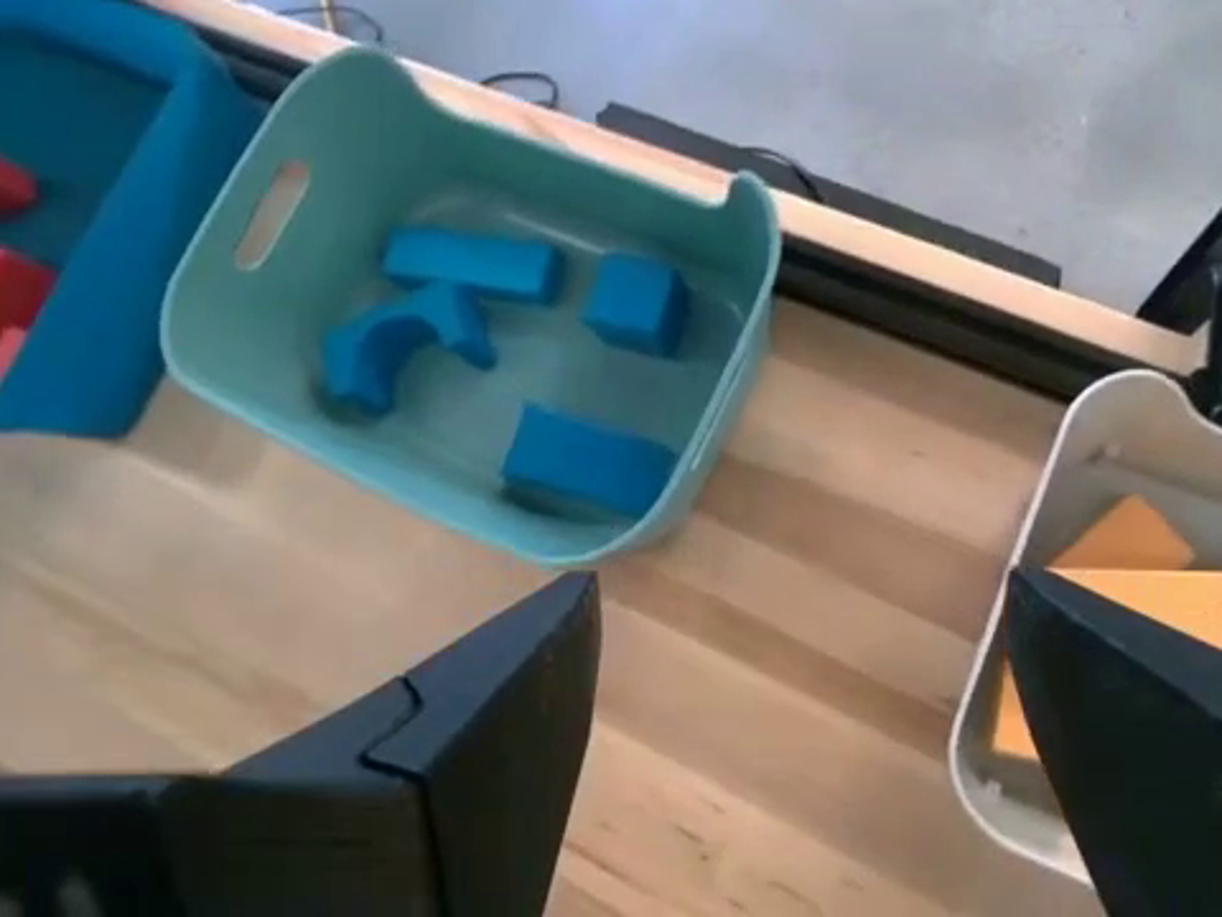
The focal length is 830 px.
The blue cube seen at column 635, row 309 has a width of 3.8 cm.
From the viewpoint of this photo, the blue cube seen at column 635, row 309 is 32.0 cm away.
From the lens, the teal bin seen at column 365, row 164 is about 34.5 cm away.
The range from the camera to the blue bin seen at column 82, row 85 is 43.5 cm.
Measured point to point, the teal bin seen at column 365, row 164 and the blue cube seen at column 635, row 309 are 13.6 cm apart.
